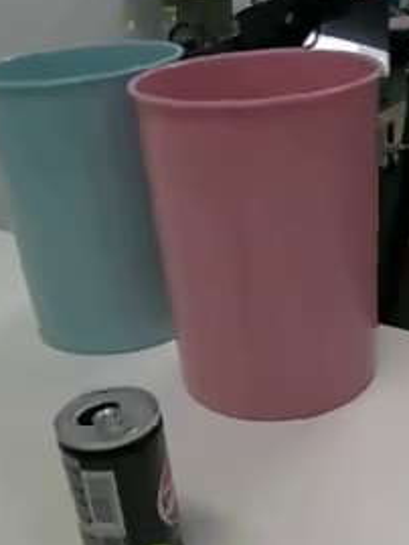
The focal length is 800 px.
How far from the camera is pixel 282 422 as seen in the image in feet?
1.78

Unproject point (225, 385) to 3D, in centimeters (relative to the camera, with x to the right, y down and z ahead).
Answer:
(1.5, 7.9, 54.8)

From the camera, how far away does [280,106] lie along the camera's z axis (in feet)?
1.48

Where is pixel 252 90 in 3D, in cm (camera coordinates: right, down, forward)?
(3.6, -13.4, 60.1)

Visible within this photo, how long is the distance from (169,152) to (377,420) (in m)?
0.23

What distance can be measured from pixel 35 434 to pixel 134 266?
0.494ft

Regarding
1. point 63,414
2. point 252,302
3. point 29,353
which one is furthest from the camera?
point 29,353

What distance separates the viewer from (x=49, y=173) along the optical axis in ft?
1.95

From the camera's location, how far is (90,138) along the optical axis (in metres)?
0.58

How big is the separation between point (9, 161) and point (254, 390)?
0.820 ft

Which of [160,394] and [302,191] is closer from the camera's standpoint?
[302,191]

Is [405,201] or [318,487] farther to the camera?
[405,201]

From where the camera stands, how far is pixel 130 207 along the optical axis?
611 mm

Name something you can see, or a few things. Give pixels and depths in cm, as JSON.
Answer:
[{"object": "pink bin", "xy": [268, 231], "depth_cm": 48.7}, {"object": "can", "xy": [120, 495], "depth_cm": 38.2}]

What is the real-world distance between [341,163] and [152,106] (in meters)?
0.12

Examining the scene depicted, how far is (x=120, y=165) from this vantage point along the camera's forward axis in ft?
1.96

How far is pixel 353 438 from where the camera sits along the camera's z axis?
20.38 inches

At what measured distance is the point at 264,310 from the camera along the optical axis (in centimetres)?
51.1
